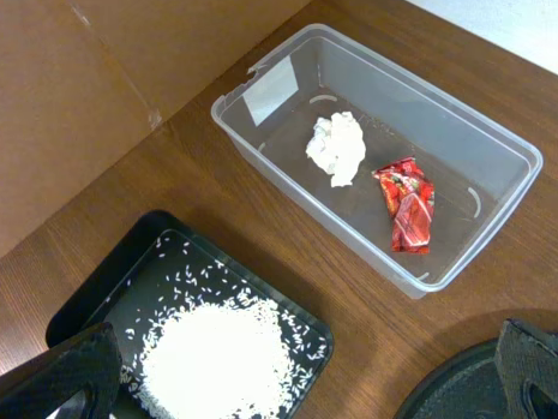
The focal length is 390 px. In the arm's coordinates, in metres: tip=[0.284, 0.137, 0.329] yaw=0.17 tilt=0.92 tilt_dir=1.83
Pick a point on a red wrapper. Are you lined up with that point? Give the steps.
Red wrapper: pixel (405, 185)
Where the gripper would land if lowered vertically: (346, 384)
Offset right in the picture ≈ 0.073 m
Offset up in the picture ≈ 0.205 m
Picture right, in the arm's axes = (cos(yaw), sin(yaw)) = (cos(0.17), sin(0.17)) = (0.986, 0.169)
Picture up, in the arm's axes = (-sin(yaw), cos(yaw)) = (-0.169, 0.986)
Move = offset right * picture right + offset up * picture up = 0.073 * (0.986, 0.169) + 0.205 * (-0.169, 0.986) = (0.037, 0.214) m
Target = tip + move = (0.284, 0.137) + (0.037, 0.214) = (0.321, 0.351) m
Distance to move = sqrt(0.037^2 + 0.214^2) = 0.217 m
Lined up (within 0.02 m)? 0.217 >= 0.02, so no
